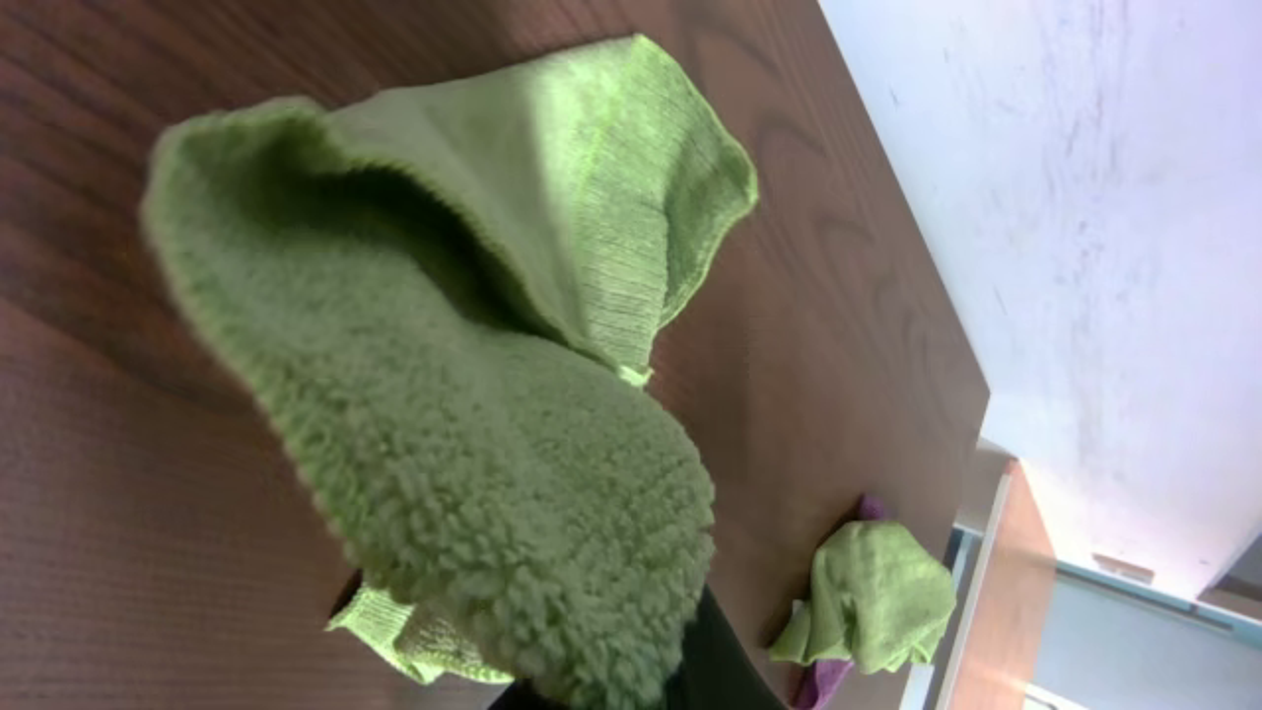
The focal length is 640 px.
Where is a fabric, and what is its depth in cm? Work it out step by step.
Pixel: (874, 618)
Edge pixels: (848, 659), (908, 533)
Span in the image = √((908 - 848)² + (659 - 533)²) = 140 px
Physical span ≈ 13.2 cm
Depth = focal length · physical span / span in the image = 640 · 13.2 / 140 = 60.3 cm
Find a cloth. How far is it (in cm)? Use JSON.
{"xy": [519, 499], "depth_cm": 8.2}
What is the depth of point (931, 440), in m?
0.812
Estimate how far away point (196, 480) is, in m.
0.192
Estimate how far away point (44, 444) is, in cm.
16.4
